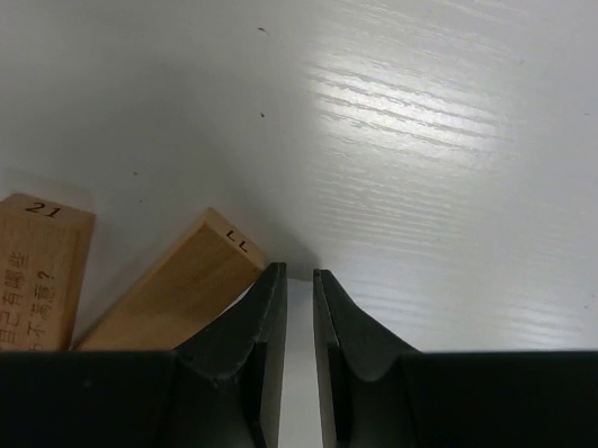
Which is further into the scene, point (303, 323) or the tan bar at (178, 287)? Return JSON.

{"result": "point (303, 323)"}

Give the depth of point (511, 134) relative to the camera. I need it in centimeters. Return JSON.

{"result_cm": 14.1}

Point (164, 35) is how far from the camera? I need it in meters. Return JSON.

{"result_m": 0.123}

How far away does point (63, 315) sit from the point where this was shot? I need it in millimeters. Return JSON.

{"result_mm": 138}

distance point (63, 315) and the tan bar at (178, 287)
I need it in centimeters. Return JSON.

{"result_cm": 3.7}

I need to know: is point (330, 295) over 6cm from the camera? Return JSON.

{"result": true}

